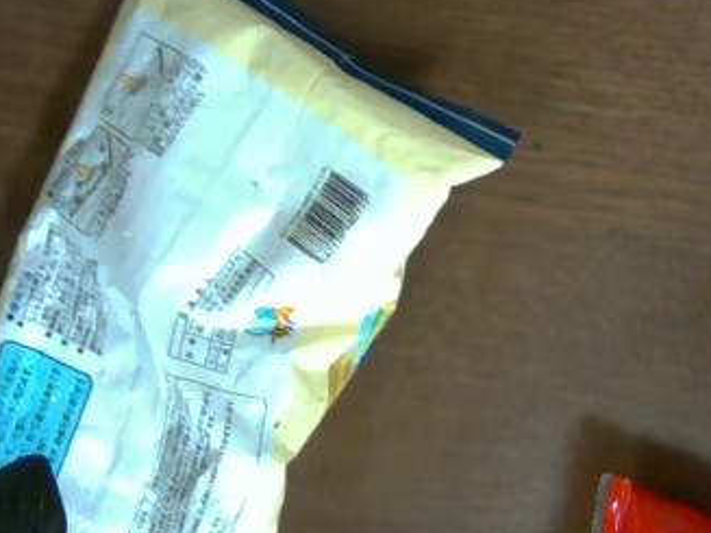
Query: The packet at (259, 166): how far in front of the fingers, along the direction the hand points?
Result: 5.1 in
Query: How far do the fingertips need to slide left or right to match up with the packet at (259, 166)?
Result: left 1.8 in
